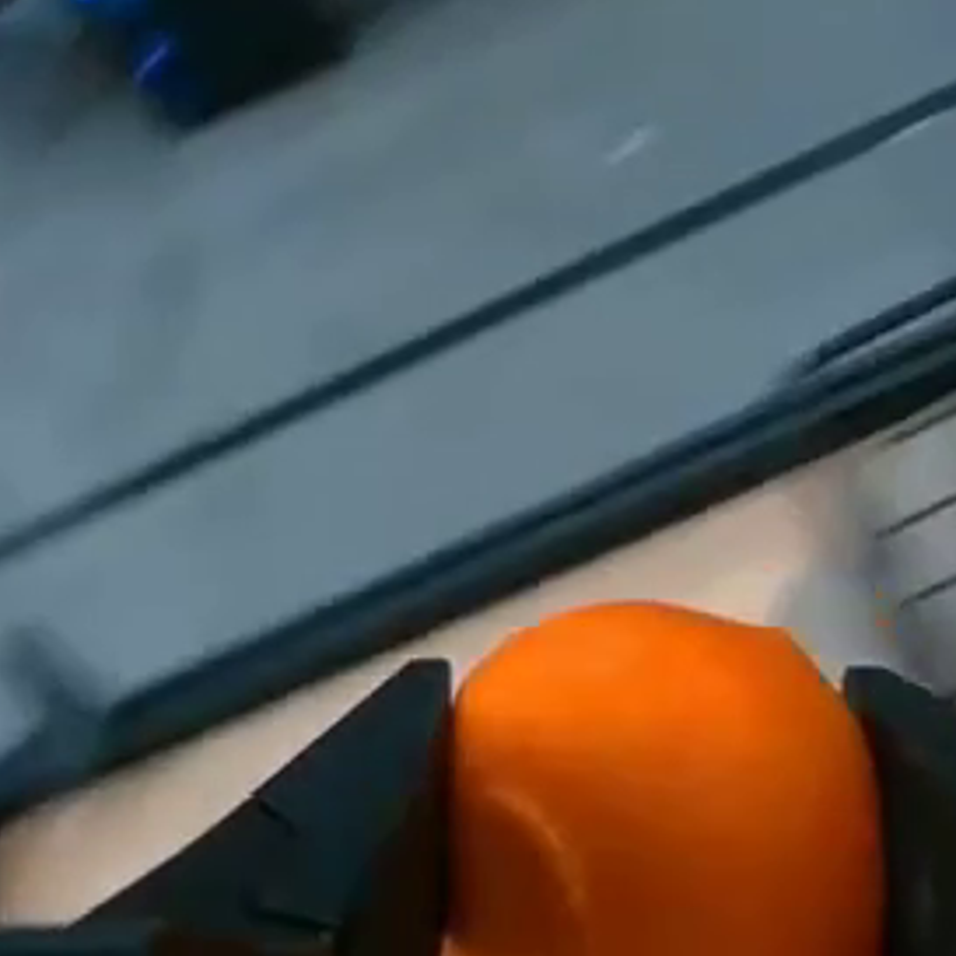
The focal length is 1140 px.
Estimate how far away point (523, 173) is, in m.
2.115
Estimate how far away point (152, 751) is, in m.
0.411
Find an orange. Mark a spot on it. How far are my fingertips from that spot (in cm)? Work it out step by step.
Where the fingertips would meet: pixel (654, 737), depth ≈ 11.0 cm
Orange: pixel (667, 814), depth ≈ 8.5 cm
Forward = object depth - fingertip depth = 8.5 - 11.0 = -2.5 cm
Right of the fingertips ≈ -0.1 cm
Down from the fingertips ≈ 0.2 cm
Distance = √(forward² + right² + down²) = √((-2.5)² + (-0.1)² + 0.2²) = 2.5 cm
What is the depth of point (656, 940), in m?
0.084
